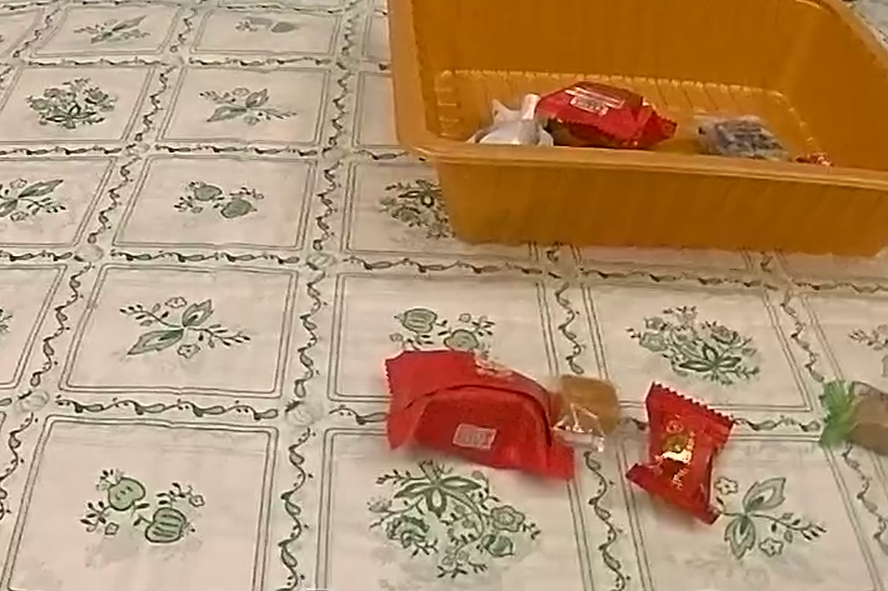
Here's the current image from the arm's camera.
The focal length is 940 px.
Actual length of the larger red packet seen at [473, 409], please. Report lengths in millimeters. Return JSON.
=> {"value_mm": 56}
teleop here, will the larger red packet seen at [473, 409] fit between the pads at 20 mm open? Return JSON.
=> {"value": false}
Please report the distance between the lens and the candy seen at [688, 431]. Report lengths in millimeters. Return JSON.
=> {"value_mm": 312}
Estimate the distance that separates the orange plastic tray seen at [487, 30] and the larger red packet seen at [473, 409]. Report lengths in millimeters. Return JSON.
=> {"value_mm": 281}
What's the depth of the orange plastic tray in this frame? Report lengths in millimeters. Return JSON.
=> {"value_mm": 492}
